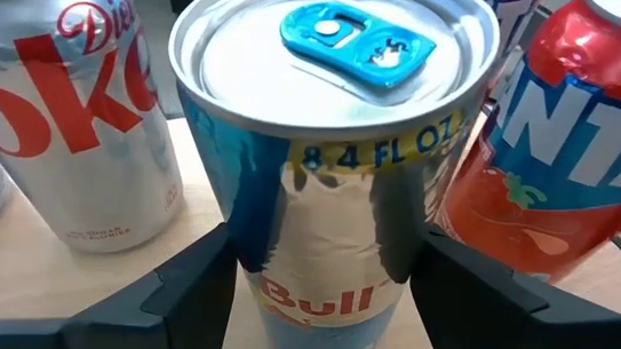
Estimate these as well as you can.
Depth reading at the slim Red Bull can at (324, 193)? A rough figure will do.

Roughly 6 centimeters

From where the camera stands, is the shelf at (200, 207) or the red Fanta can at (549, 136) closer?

The red Fanta can

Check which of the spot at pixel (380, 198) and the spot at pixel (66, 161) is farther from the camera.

The spot at pixel (66, 161)

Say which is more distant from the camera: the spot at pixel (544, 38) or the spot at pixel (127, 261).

The spot at pixel (127, 261)

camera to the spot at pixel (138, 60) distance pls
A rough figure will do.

Roughly 13 centimeters

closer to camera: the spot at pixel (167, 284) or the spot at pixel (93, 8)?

The spot at pixel (167, 284)

